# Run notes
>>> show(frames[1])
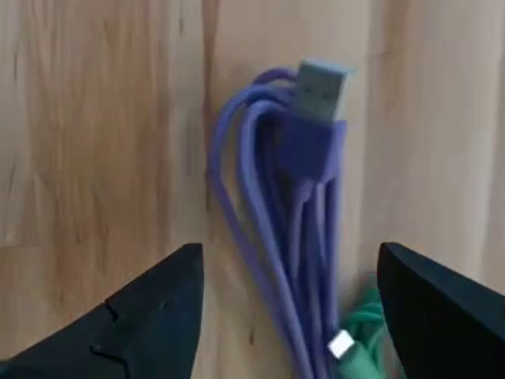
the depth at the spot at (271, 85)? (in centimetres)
roughly 12.1 cm
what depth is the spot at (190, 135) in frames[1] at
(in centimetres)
roughly 12.4 cm
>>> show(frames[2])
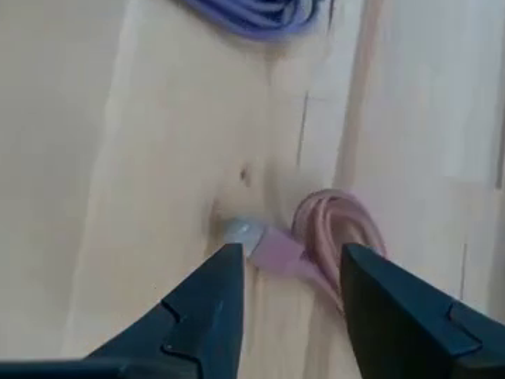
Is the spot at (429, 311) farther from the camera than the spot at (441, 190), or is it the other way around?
the spot at (441, 190)
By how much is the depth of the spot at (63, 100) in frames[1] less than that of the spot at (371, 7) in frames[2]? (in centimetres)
6.0 cm
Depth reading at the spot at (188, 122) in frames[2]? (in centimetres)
roughly 16.5 cm
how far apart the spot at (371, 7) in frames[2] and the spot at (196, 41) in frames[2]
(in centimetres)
roughly 6.9 cm
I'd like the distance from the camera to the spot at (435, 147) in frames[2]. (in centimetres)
roughly 17.9 cm
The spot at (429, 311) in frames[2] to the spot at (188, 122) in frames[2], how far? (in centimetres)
roughly 11.6 cm
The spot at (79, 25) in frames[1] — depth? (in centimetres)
roughly 11.2 cm
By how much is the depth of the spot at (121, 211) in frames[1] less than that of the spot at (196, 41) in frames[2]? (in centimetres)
4.3 cm
